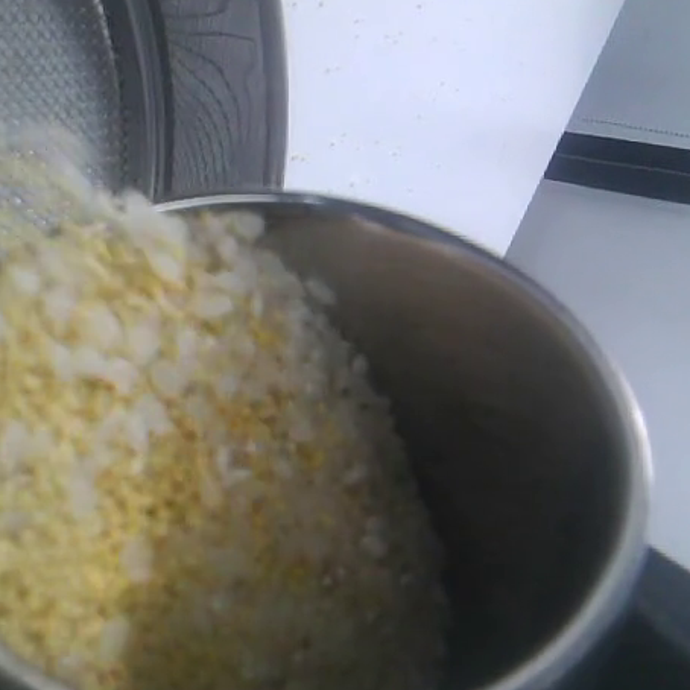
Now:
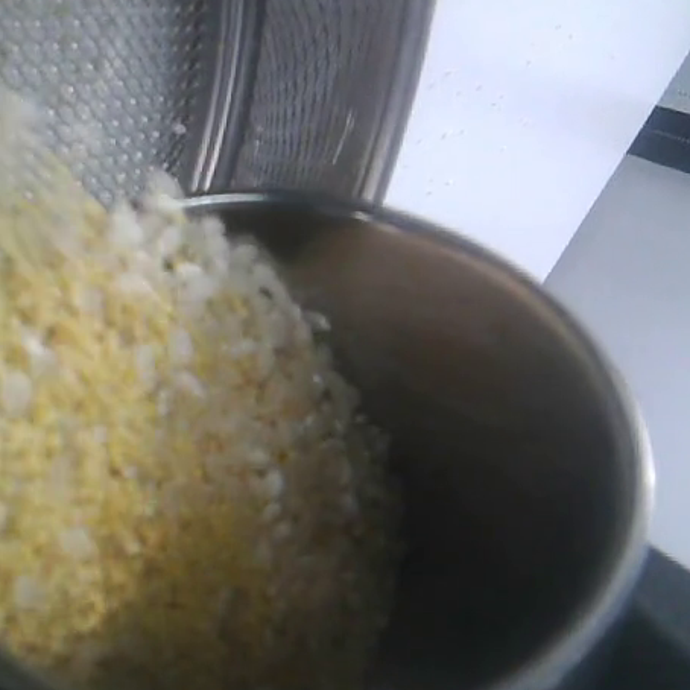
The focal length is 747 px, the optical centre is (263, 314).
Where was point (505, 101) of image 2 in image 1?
[405, 152]
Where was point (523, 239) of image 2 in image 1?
hidden
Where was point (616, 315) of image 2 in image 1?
hidden
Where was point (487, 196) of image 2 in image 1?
hidden
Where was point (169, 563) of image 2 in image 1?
moved
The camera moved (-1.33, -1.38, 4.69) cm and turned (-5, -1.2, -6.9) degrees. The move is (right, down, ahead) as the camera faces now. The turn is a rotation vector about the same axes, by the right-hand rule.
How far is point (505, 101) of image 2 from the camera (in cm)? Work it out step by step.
Match in image 1: (405, 152)
Lens distortion: small
Corrected for the turn = (405, 152) rotated by (5, 1.2, 6.9) degrees = (448, 101)
Shift in x = 448 - 505 = -57 px
Pixels from centre = 448 - 263 = 185 px
Depth = (focal length · move right - pixels from centre · move ahead) / shift = (747 · (-1.33) - 185 · 4.69) / (-57) = (-993.51 - 867.65) / (-57) = -1861.16 / (-57) = 32.7 cm
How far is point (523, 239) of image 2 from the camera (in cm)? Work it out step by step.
Match in image 1: hidden, so can't triangulate
Depth by eye ≈ 43.4 cm
